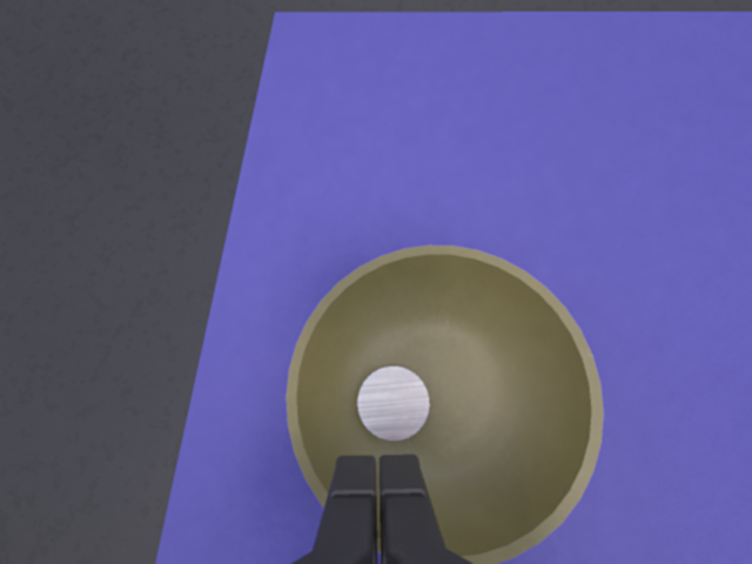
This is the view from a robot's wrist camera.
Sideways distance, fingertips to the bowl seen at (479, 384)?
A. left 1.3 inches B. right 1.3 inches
B

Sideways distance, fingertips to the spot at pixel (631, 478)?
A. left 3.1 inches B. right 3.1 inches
B

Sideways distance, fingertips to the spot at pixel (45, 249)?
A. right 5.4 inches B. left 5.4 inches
B

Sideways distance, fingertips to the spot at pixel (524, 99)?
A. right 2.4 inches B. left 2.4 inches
A

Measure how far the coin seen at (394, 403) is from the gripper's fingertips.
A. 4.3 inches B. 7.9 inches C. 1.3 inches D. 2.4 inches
C

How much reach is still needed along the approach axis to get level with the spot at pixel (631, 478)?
0.9 inches

